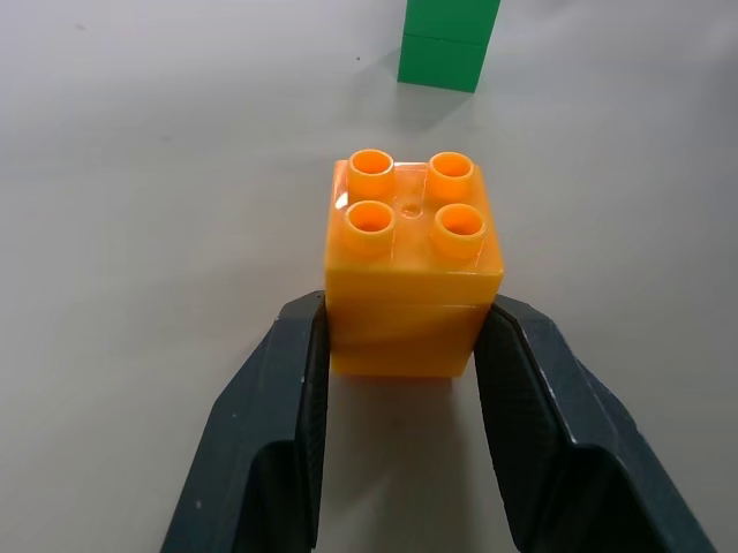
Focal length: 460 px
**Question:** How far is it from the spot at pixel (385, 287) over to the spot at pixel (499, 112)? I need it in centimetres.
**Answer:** 12.0

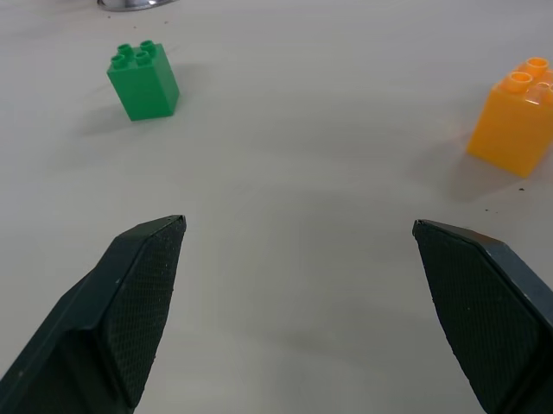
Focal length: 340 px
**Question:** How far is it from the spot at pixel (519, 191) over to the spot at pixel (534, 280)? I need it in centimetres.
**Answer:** 12.0

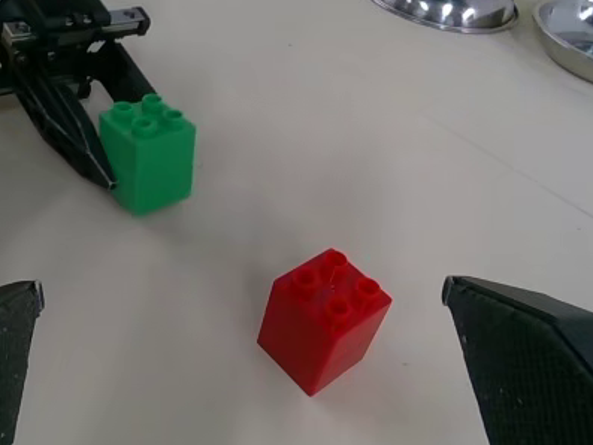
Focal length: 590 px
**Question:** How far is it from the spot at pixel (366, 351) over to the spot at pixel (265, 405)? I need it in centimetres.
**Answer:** 4.6

